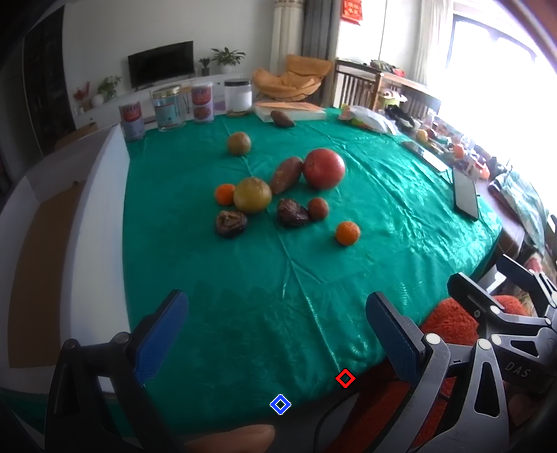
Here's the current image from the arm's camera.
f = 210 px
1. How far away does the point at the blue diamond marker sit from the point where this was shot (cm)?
About 14.5 centimetres from the camera.
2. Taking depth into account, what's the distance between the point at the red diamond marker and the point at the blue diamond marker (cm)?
I'd say 6.7 centimetres.
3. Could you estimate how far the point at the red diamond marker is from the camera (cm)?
The point at the red diamond marker sits about 16.4 centimetres away.
